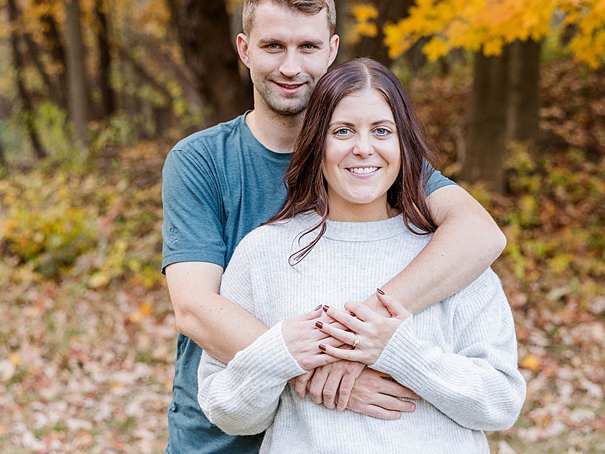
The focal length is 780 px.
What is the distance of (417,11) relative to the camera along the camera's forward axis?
5809 millimetres

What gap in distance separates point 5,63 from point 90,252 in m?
14.5

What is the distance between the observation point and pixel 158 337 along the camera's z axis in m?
6.88

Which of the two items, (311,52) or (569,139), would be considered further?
(569,139)

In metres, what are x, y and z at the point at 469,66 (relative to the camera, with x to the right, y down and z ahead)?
(3.00, -2.88, 13.79)

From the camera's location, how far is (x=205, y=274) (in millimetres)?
2022

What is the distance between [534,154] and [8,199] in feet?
23.0

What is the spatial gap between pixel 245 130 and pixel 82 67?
9.97 meters

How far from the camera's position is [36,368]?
641 cm

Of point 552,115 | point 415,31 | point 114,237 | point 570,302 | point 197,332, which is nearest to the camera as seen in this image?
point 197,332

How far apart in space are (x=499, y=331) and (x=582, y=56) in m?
5.07

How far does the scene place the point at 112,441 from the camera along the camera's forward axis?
5430 mm

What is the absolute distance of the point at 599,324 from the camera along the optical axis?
22.0 ft

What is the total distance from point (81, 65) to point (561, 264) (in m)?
7.52

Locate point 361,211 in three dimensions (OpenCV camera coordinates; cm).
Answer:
(15, -4, 202)

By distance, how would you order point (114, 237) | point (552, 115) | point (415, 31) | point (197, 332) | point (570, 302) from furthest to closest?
point (552, 115) > point (114, 237) > point (570, 302) > point (415, 31) > point (197, 332)

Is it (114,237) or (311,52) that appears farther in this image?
(114,237)

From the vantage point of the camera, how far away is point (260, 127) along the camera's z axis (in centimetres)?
220

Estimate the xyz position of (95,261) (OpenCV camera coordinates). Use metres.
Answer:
(-2.13, 0.34, 8.15)

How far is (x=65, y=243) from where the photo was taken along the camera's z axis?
838cm

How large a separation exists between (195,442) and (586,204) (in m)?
7.35

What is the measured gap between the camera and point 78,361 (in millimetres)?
6531
